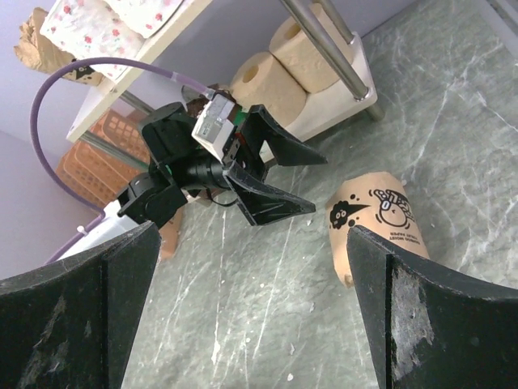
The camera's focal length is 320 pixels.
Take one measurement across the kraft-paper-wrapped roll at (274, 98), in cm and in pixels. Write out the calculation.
Actual size: about 14.7 cm
Edges: (242, 66), (294, 118)
Size in the image = sqrt((294 - 242)^2 + (118 - 66)^2) = 74 px
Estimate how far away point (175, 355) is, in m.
0.656
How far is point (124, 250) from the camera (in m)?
0.110
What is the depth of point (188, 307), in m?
0.696
